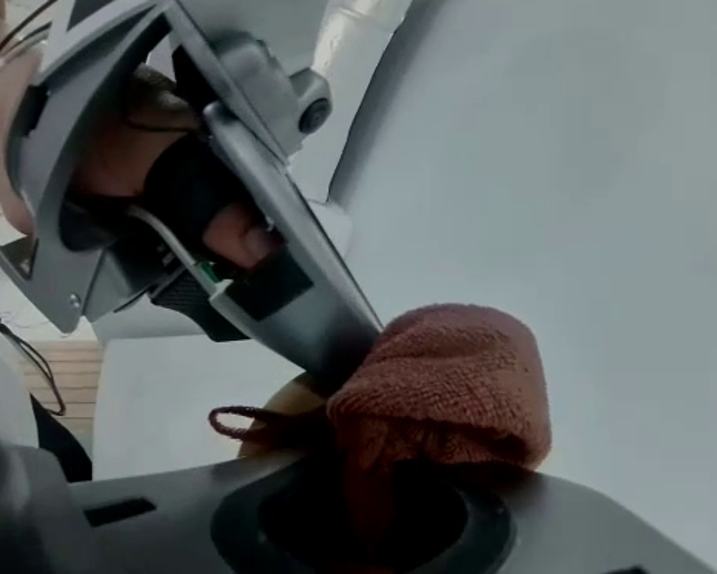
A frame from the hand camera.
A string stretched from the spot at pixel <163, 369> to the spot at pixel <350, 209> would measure 44.9 centimetres.
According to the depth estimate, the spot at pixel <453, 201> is 29.0 centimetres from the camera.
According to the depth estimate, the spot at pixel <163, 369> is 29.6 centimetres from the camera.
